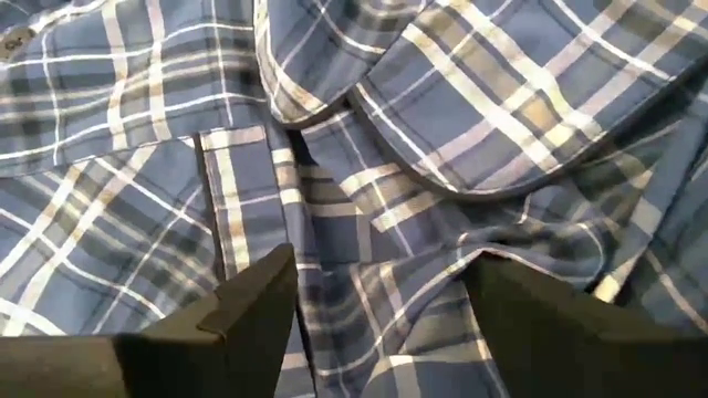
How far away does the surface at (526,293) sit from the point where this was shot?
7.4 cm.
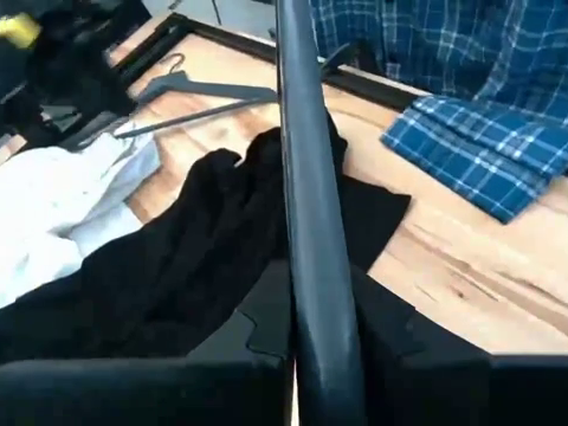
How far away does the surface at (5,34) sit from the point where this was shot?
31.2 cm.
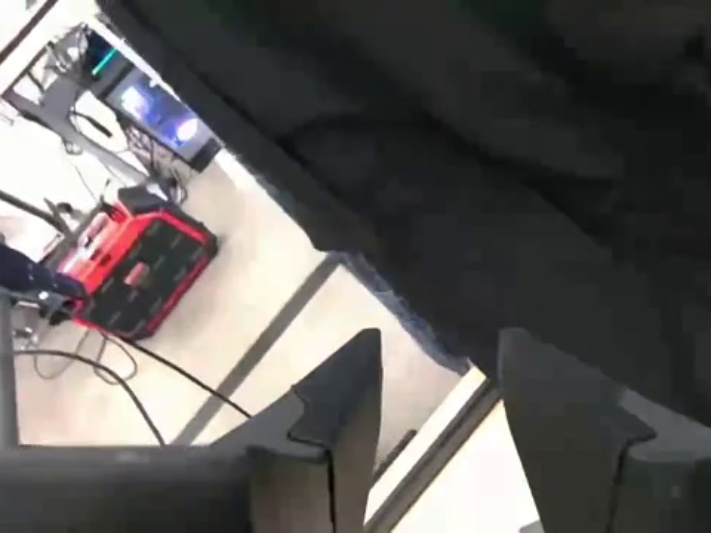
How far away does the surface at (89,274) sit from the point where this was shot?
164.2 cm.
